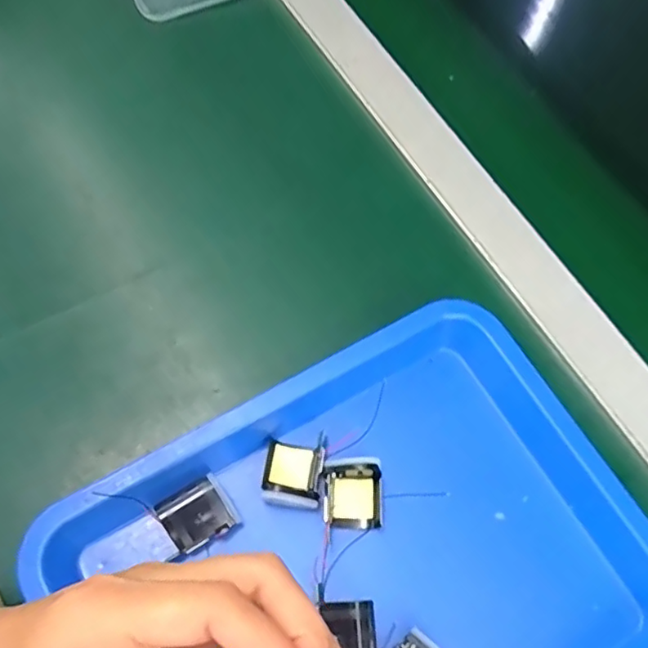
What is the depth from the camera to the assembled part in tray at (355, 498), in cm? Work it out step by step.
Edge pixels: (352, 457), (352, 529)
Real size across the view ≈ 4.5 cm
Apparent size = 529 − 457 = 72 px
Focal length ≈ 600 px
Depth = focal length × real size ÷ apparent size = 600 × 4.5 ÷ 72 = 37.5 cm
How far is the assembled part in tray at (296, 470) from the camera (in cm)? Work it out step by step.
Edge pixels: (298, 445), (287, 506)
Real size across the view ≈ 3.9 cm
Apparent size = √((298 − 287)² + (506 − 445)²) = 62 px
Depth = focal length × real size ÷ apparent size = 600 × 3.9 ÷ 62 = 37.7 cm
